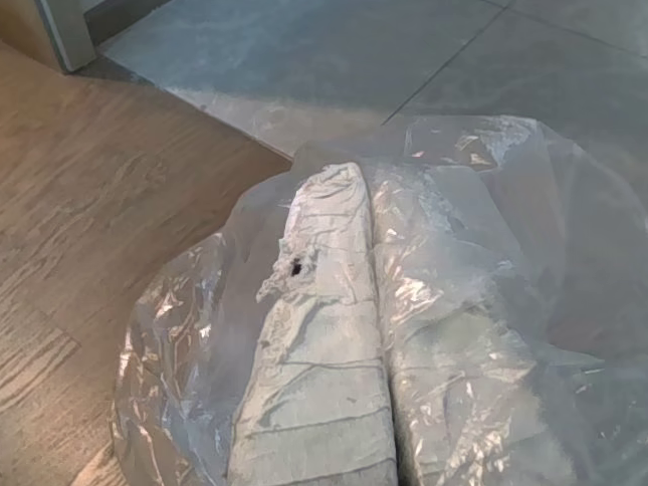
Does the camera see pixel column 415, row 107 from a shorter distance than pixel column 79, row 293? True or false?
false
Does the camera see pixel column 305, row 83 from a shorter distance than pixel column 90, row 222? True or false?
false
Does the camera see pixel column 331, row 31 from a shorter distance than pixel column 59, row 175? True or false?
false
